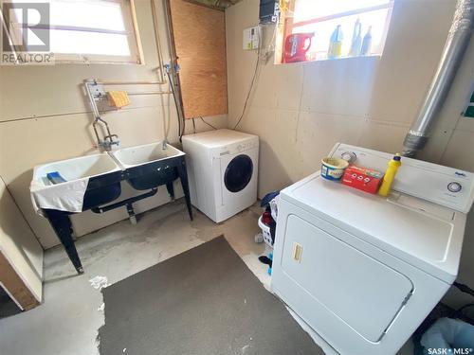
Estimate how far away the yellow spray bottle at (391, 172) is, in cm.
108.0
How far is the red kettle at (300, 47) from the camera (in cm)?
170.8
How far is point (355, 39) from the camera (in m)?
1.398
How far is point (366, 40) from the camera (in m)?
1.374
